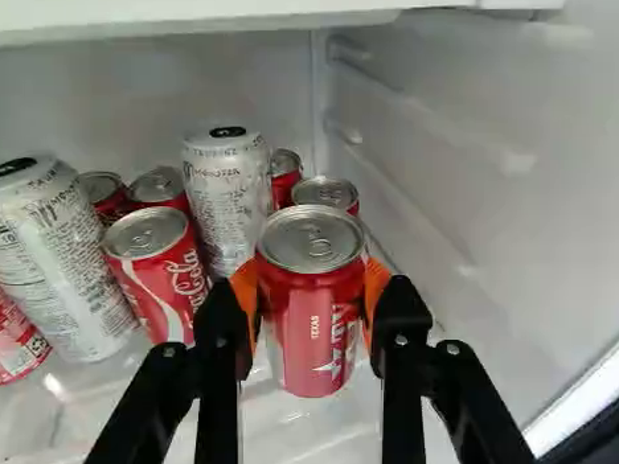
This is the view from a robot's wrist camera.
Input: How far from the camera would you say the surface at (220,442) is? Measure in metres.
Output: 0.095
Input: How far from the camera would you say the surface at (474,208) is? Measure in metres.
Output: 0.208
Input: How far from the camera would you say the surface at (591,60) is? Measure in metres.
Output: 0.125
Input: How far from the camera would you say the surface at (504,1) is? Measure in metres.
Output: 0.122
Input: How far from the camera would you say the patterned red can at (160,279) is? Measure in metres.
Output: 0.215
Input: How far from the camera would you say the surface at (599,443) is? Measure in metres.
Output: 0.173
